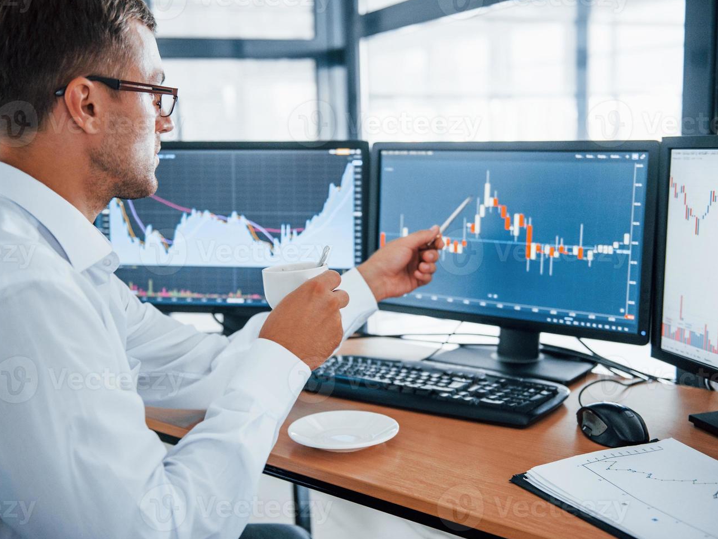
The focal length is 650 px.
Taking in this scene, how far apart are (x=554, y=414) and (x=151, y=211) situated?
1.03 meters

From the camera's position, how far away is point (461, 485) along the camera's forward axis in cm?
90

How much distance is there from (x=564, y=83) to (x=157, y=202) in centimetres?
113

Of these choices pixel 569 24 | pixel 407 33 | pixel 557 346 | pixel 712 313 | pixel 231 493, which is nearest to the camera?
pixel 231 493

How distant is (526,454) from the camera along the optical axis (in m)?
0.98

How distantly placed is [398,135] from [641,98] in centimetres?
85

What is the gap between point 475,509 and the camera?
2.72 ft

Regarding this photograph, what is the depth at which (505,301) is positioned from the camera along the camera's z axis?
4.49ft

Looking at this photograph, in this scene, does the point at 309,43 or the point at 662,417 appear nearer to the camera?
the point at 662,417

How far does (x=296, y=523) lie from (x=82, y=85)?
134cm

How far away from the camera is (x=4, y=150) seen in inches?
35.8

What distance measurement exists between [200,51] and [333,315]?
164 cm

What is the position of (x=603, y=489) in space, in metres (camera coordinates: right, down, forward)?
(0.32, 0.28, 0.84)

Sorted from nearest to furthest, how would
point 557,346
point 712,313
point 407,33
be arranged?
1. point 712,313
2. point 557,346
3. point 407,33

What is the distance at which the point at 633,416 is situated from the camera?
1.01m

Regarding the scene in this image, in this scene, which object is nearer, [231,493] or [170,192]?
[231,493]

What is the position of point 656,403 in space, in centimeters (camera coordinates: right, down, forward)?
(55, 25, 120)

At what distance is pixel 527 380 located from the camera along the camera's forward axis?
1.23 metres

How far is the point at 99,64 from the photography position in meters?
0.93

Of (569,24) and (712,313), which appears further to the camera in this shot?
(569,24)

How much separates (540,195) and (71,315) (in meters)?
0.91

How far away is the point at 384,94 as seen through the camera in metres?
2.31

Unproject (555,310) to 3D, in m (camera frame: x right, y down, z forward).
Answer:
(0.39, 0.08, 1.31)
